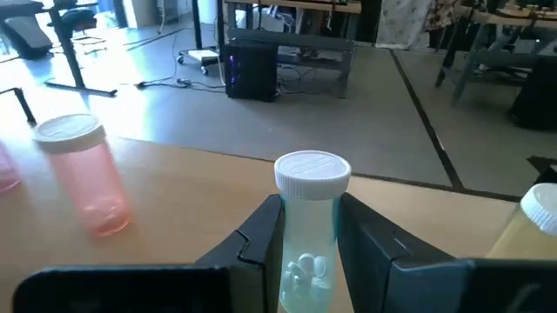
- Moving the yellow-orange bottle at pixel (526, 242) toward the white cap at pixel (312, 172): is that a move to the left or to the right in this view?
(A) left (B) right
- A
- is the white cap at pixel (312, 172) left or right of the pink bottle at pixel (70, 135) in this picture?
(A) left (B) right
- B
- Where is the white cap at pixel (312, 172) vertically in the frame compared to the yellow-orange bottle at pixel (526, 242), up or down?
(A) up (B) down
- A
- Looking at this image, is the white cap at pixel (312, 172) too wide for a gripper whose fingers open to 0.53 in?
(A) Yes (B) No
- A
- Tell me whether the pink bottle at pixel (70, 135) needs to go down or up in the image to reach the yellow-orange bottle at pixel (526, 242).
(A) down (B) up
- A
